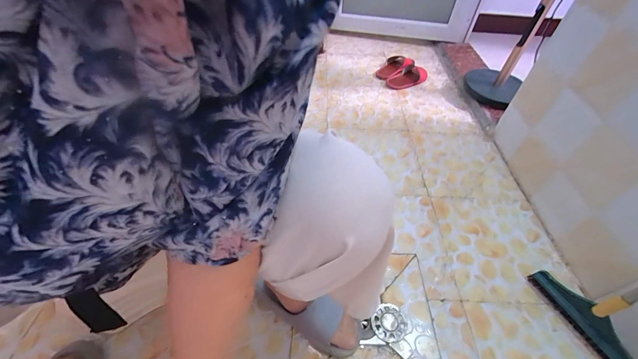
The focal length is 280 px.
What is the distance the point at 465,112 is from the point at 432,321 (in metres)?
0.791

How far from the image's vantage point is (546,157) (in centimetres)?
72.7

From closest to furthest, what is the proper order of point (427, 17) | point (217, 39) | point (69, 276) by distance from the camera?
1. point (217, 39)
2. point (69, 276)
3. point (427, 17)

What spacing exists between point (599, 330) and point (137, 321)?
95.5 centimetres

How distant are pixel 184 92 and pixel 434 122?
41.85 inches

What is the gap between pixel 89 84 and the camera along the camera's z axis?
4.51 inches

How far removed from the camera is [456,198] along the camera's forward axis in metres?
0.854

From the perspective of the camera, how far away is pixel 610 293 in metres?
0.644

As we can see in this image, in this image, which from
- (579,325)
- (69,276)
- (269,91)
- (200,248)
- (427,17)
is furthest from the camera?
(427,17)

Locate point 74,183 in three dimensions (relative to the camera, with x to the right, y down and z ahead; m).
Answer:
(-0.112, 0.002, 0.130)

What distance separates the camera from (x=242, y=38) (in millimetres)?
112

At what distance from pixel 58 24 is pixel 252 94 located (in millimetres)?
75

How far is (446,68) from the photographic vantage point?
1.233m

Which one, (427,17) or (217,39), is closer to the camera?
(217,39)

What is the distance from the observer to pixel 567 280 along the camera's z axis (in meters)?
0.731

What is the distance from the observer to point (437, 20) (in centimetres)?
116.4

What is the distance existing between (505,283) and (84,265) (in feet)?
2.653

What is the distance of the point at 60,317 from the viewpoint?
57.2 centimetres

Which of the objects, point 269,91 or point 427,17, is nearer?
point 269,91

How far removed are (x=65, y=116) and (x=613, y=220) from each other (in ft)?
3.392

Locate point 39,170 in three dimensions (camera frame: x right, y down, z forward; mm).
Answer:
(-121, -4, 123)

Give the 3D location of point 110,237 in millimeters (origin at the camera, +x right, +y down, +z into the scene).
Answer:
(-121, 34, 164)
